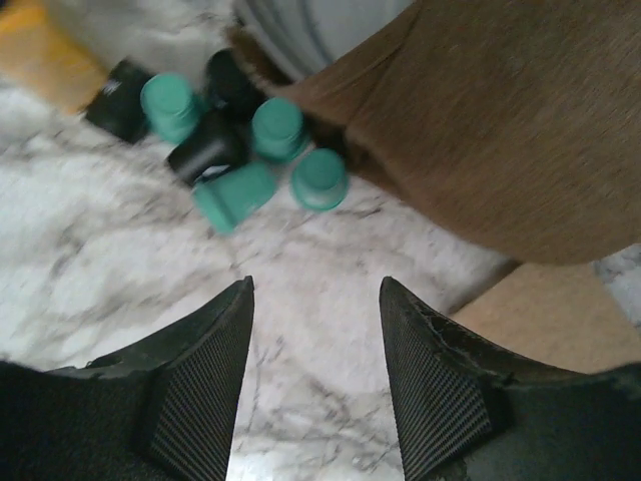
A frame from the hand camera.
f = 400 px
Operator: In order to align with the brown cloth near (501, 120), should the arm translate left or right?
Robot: I'd say right.
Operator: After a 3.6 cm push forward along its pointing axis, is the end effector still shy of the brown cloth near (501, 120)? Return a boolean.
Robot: true
